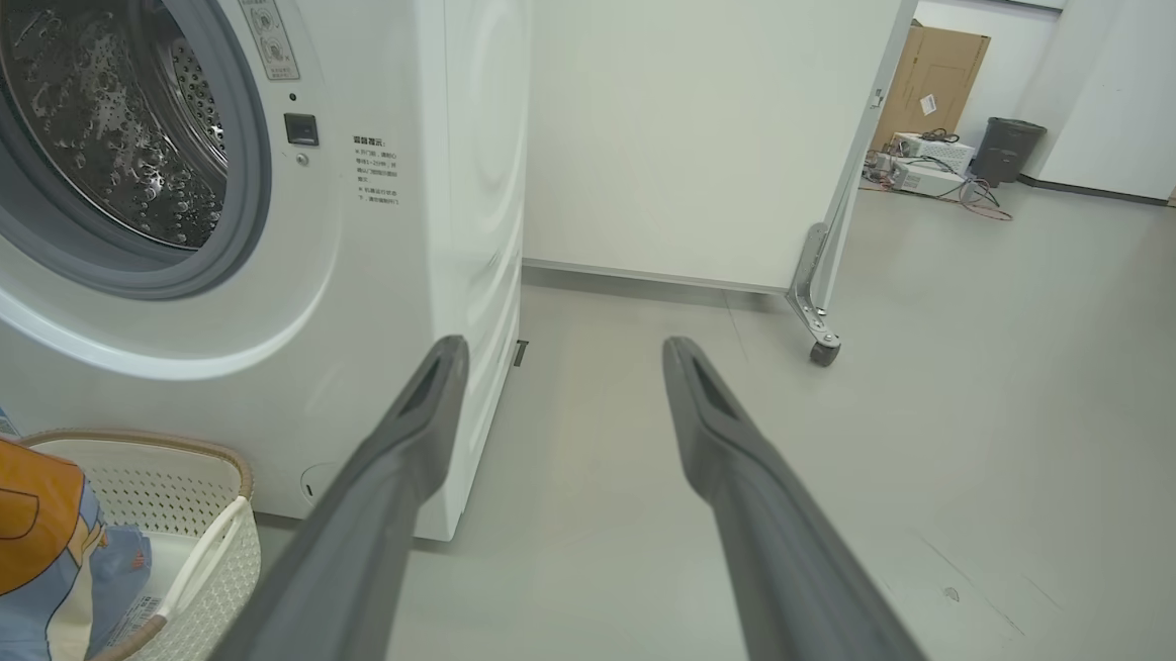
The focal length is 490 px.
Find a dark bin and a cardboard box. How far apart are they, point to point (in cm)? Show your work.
Dark bin: pixel (1011, 137), depth ≈ 227.9 cm
Cardboard box: pixel (943, 55), depth ≈ 231.3 cm
Gap in the image plane ≈ 51.5 cm
Depth gap = 231.3 − 227.9 = 3.4 cm
Total distance = √(gap in the image plane² + depth gap²) = √(51.5² + 3.4²) = 51.6 cm
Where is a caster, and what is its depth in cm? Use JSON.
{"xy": [822, 353], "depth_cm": 92.1}
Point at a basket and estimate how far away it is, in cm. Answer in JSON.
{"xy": [170, 481], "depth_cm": 50.6}
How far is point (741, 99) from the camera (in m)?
0.852
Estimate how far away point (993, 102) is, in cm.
241.6
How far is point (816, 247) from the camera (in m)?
0.980
